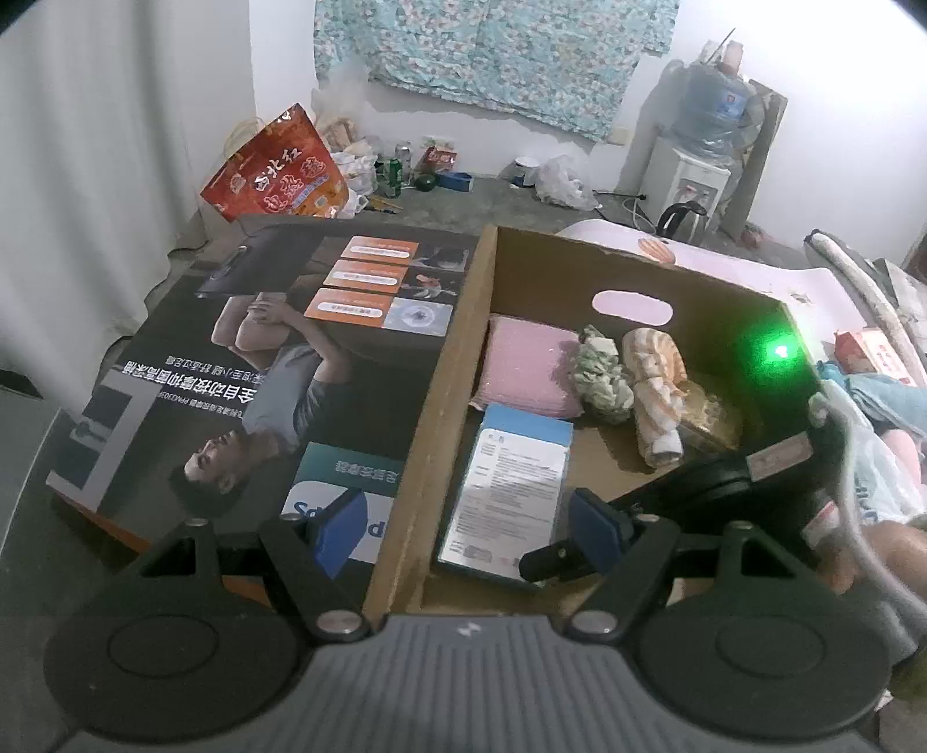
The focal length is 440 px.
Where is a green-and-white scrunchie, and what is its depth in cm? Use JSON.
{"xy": [600, 377], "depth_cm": 32.9}
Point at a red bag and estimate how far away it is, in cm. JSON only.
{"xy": [273, 174], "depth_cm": 109.1}
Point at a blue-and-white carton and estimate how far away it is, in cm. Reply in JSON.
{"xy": [510, 487], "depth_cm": 29.5}
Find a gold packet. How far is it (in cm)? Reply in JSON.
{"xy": [710, 420], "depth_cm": 33.5}
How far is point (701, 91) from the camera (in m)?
1.173
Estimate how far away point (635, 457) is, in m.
0.337
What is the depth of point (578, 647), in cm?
5.4
